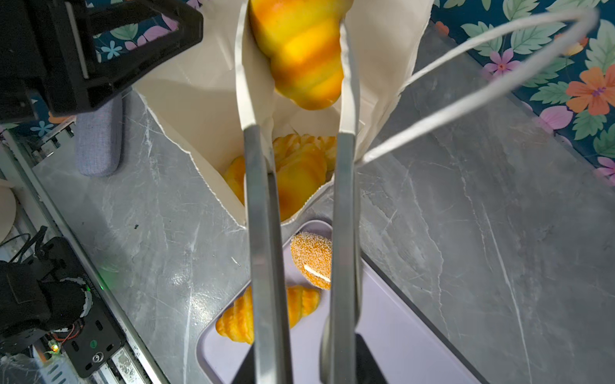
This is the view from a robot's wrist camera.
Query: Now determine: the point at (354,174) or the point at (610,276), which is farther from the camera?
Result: The point at (610,276).
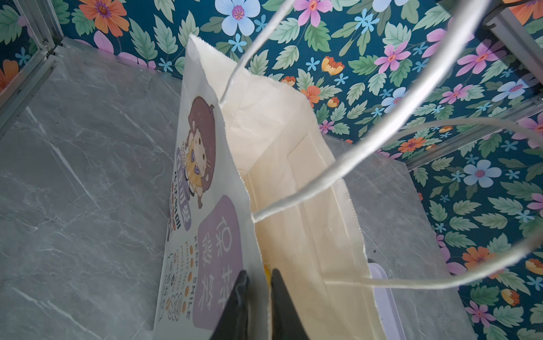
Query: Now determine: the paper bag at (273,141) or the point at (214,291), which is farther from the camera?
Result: The paper bag at (273,141).
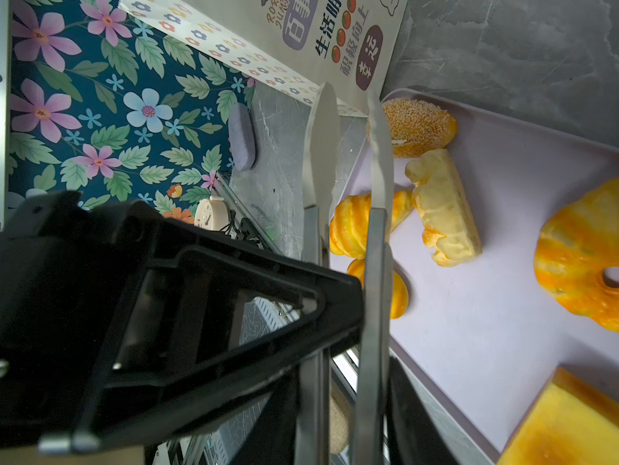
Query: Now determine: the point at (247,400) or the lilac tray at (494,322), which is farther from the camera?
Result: The lilac tray at (494,322).
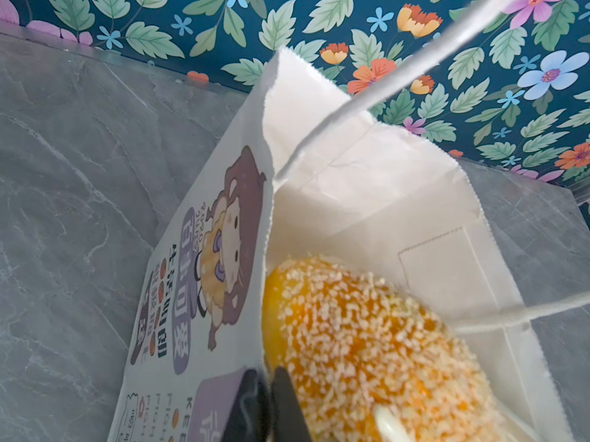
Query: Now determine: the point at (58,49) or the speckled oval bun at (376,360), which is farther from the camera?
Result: The point at (58,49).
